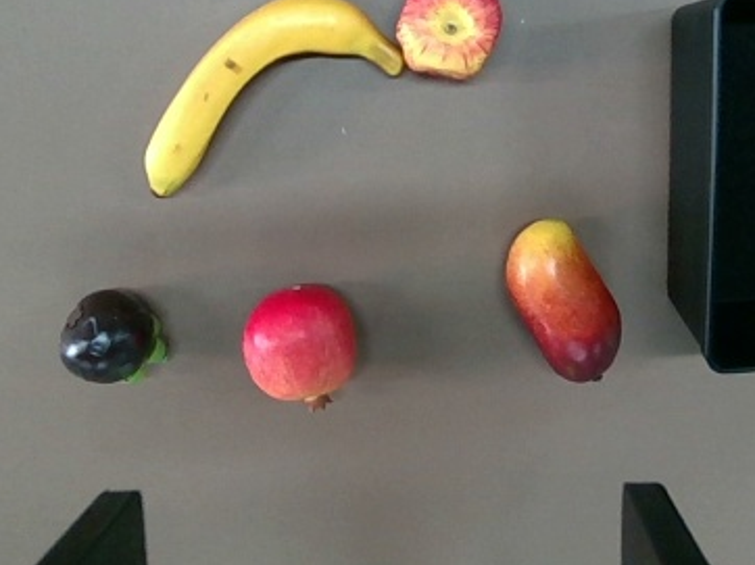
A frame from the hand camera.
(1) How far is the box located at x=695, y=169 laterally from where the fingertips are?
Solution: right by 0.172 m
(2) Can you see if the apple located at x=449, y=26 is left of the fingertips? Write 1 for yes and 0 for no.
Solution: 0
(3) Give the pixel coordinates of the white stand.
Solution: I can't spot any white stand.
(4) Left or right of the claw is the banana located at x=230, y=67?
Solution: left
